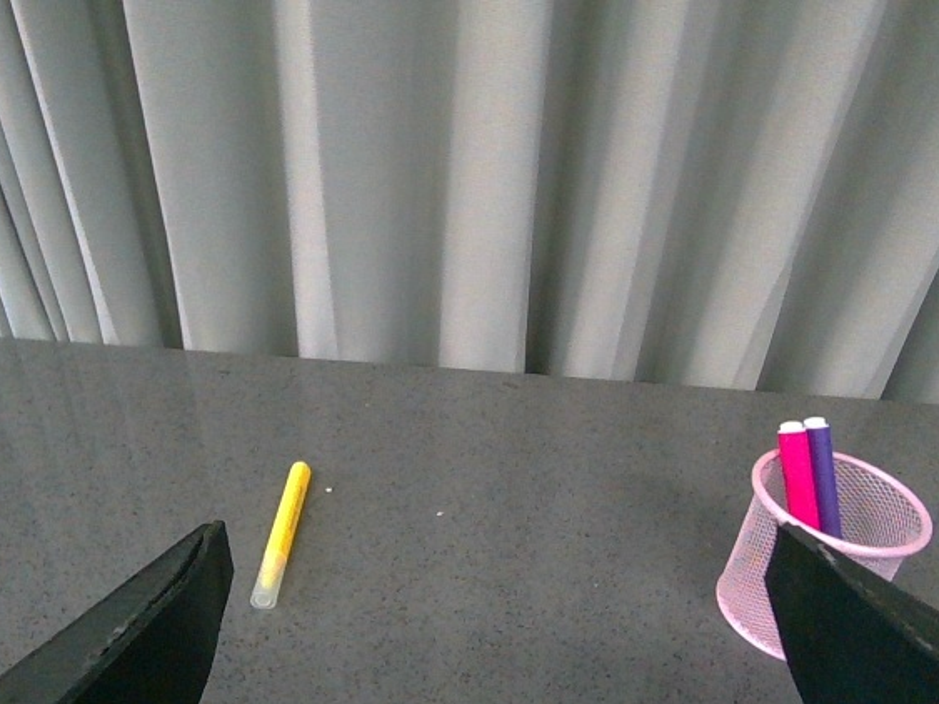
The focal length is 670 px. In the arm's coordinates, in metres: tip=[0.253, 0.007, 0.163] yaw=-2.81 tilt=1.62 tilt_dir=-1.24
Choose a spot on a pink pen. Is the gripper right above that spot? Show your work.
Pink pen: at (796, 467)
Spot straight below the gripper: below the picture
Error right in the picture: about 0.197 m
Error up in the picture: about 0.228 m
Picture right, in the arm's axes = (cos(yaw), sin(yaw)) = (cos(-2.81), sin(-2.81)) = (-0.946, -0.326)
Picture up, in the arm's axes = (-sin(yaw), cos(yaw)) = (0.326, -0.946)
Move = error right * picture right + error up * picture up = 0.197 * (-0.946, -0.326) + 0.228 * (0.326, -0.946) = (-0.112, -0.280) m
Goal = tip + move = (0.253, 0.007) + (-0.112, -0.280) = (0.141, -0.273) m
Distance to move = sqrt((-0.112)^2 + (-0.280)^2) = 0.302 m
Lined up (within 0.02 m)? 0.302 >= 0.02, so no
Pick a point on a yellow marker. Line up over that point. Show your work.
Yellow marker: at (267, 588)
Spot straight below the gripper: below the picture
Error right in the picture: about -0.103 m
Error up in the picture: about 0.233 m
Picture right, in the arm's axes = (cos(yaw), sin(yaw)) = (cos(-2.81), sin(-2.81)) = (-0.946, -0.326)
Picture up, in the arm's axes = (-sin(yaw), cos(yaw)) = (0.326, -0.946)
Move = error right * picture right + error up * picture up = -0.103 * (-0.946, -0.326) + 0.233 * (0.326, -0.946) = (0.173, -0.187) m
Goal = tip + move = (0.253, 0.007) + (0.173, -0.187) = (0.426, -0.180) m
Distance to move = sqrt(0.173^2 + (-0.187)^2) = 0.255 m
Lined up already (within 0.02 m)? 0.255 >= 0.02, so no
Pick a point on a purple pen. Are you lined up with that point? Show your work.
Purple pen: at (819, 434)
Spot straight below the gripper: below the picture
Error right in the picture: about 0.203 m
Error up in the picture: about 0.227 m
Picture right, in the arm's axes = (cos(yaw), sin(yaw)) = (cos(-2.81), sin(-2.81)) = (-0.946, -0.326)
Picture up, in the arm's axes = (-sin(yaw), cos(yaw)) = (0.326, -0.946)
Move = error right * picture right + error up * picture up = 0.203 * (-0.946, -0.326) + 0.227 * (0.326, -0.946) = (-0.118, -0.281) m
Goal = tip + move = (0.253, 0.007) + (-0.118, -0.281) = (0.135, -0.274) m
Distance to move = sqrt((-0.118)^2 + (-0.281)^2) = 0.305 m
Lined up (within 0.02 m)? 0.305 >= 0.02, so no
